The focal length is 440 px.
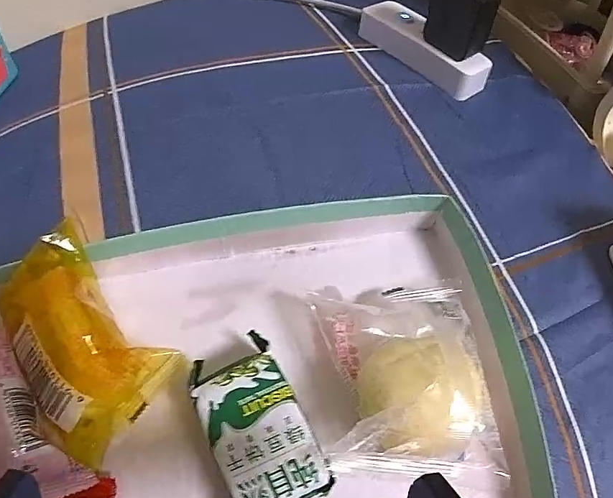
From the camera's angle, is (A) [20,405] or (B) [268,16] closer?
(A) [20,405]

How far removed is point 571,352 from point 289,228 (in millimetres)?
183

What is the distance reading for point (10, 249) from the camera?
0.23 meters

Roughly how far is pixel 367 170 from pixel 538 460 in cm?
19.3

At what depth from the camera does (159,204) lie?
0.25 m

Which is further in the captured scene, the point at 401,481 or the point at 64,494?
the point at 401,481

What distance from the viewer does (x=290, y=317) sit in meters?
0.22

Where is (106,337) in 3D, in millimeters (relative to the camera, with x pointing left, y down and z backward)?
(81, 34, -163)

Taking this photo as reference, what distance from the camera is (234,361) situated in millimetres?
205

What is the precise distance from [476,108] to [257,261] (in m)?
0.23

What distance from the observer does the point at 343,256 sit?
0.24m

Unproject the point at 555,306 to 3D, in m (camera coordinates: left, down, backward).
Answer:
(-0.156, 0.026, -0.243)

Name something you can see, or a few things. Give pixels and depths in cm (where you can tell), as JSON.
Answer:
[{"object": "yellow packet", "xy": [76, 341], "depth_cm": 15.6}, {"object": "clear-wrapped bun", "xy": [414, 392]}, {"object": "green-white biscuit packet", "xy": [263, 435], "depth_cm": 16.3}, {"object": "power strip", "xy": [428, 39], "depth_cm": 32.8}]

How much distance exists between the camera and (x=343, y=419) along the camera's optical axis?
0.20 meters

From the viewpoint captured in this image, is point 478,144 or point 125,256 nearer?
point 125,256

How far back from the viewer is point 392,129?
11.99 inches

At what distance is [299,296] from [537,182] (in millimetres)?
208

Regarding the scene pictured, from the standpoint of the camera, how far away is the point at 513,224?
272 millimetres
